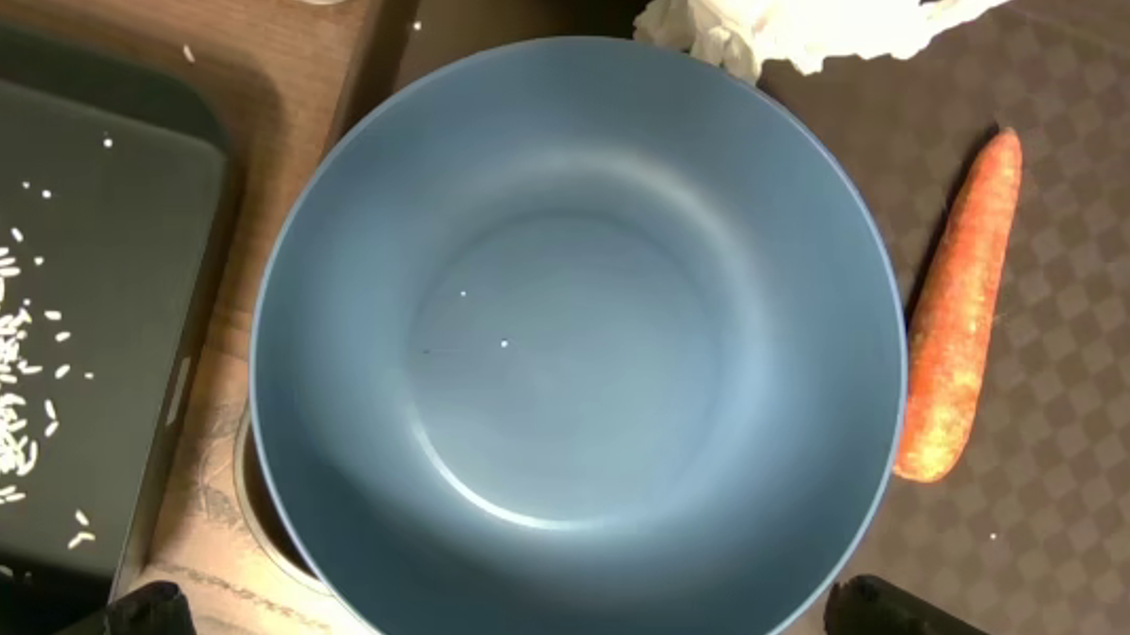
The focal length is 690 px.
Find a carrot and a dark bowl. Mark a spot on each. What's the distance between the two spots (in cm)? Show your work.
Carrot: pixel (955, 312), depth ≈ 24.4 cm
Dark bowl: pixel (578, 343), depth ≈ 25.2 cm
Gap in the image plane ≈ 13.5 cm
Depth gap = 25.2 − 24.4 = 0.8 cm
Straight-line distance = √(gap in the image plane² + depth gap²) = √(13.5² + 0.8²) = 13.5 cm
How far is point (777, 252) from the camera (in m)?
0.24
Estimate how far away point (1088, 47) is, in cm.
26.9
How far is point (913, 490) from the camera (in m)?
0.27
